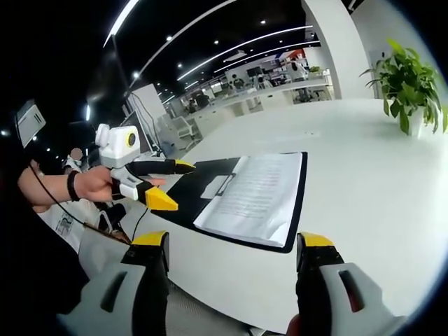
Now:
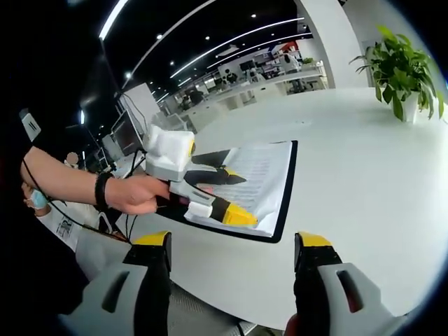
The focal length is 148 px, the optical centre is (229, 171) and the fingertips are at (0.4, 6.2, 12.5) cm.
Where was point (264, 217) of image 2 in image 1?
[277, 228]
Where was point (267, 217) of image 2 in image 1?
[279, 228]
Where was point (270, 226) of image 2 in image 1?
[282, 237]
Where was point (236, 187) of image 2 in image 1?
[247, 196]
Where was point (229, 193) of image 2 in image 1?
[241, 203]
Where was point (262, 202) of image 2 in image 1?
[275, 213]
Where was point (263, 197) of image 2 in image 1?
[275, 207]
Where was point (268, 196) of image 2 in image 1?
[280, 207]
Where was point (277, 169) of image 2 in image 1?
[288, 180]
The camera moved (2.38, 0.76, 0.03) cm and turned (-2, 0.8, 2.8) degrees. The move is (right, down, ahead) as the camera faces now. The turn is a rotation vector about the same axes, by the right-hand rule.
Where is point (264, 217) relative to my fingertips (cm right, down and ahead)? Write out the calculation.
Match in image 1: (277, 228)
Lens distortion: too large to triangulate
Depth by eye: about 24.3 cm
Right of the camera: about 6.0 cm
Down from the camera: about 8.0 cm
Offset = (right, down, depth) - fingertips = (6.0, 8.0, 24.3) - (0.4, 6.2, 12.5) = (5.6, 1.8, 11.8) cm
Would the fingertips close on that exact spot? no
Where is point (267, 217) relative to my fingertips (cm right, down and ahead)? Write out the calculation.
Match in image 1: (279, 228)
Lens distortion: too large to triangulate
Depth by eye: about 24.2 cm
Right of the camera: about 6.5 cm
Down from the camera: about 8.0 cm
Offset = (right, down, depth) - fingertips = (6.5, 8.0, 24.2) - (0.4, 6.2, 12.5) = (6.1, 1.8, 11.7) cm
Would the fingertips close on that exact spot? no
